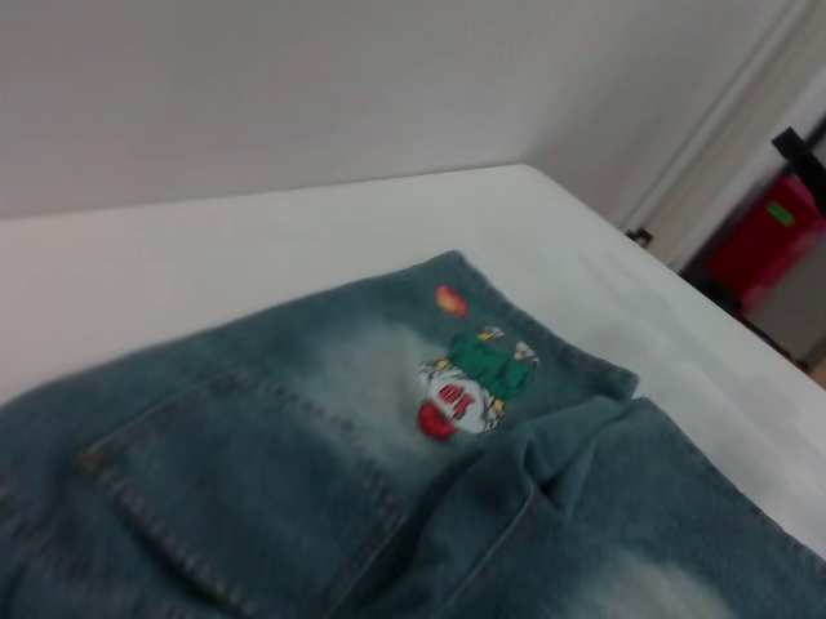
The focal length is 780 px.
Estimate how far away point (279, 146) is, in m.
0.552
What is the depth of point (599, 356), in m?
0.632
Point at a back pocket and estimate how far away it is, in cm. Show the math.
Position in the image: (253, 489)
Endpoints: (173, 401), (347, 589)
Size in pixels = √((347 − 173)² + (589 − 401)²) = 256 px
True size ≈ 12.1 cm
Distance = focal length × true size / size in pixels = 780 × 12.1 / 256 = 36.9 cm
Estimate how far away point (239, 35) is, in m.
0.452
